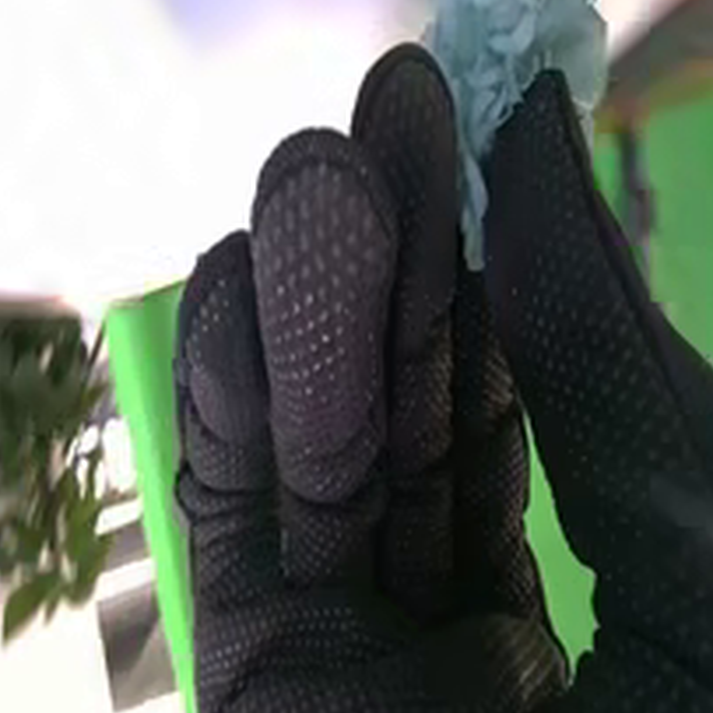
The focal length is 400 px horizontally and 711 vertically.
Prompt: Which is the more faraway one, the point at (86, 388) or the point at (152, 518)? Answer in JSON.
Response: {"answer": "point at (86, 388)"}

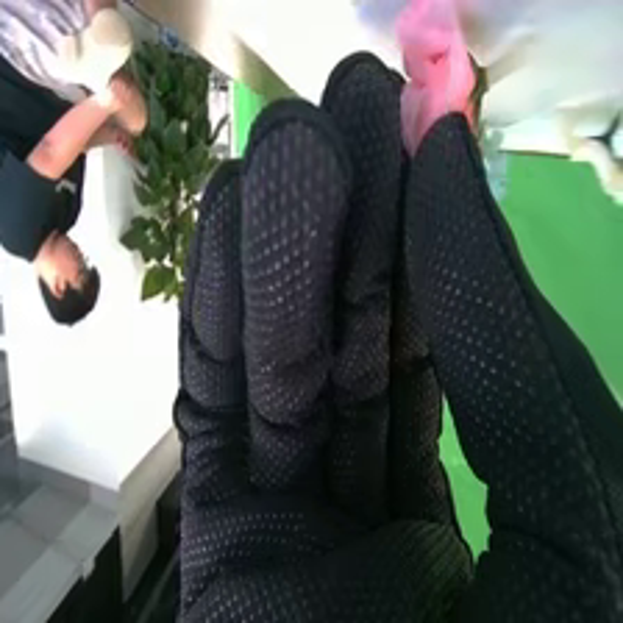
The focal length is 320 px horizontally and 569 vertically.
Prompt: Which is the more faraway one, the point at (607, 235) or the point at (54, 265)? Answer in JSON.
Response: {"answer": "point at (54, 265)"}

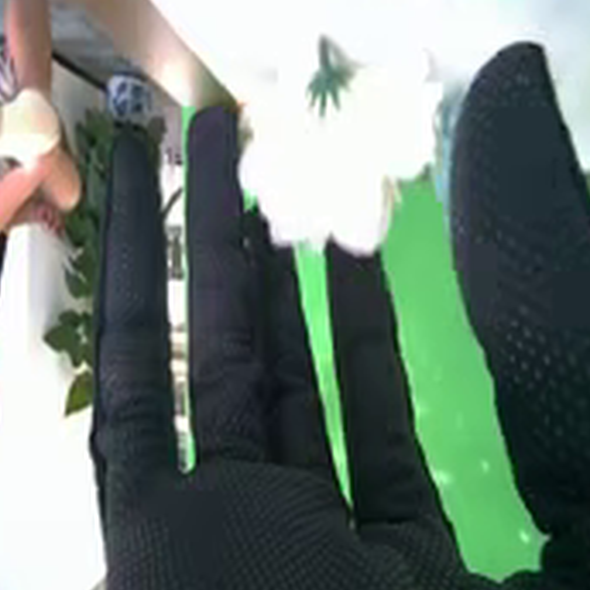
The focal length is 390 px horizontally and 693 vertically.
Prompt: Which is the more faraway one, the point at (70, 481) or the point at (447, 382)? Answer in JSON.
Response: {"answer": "point at (70, 481)"}

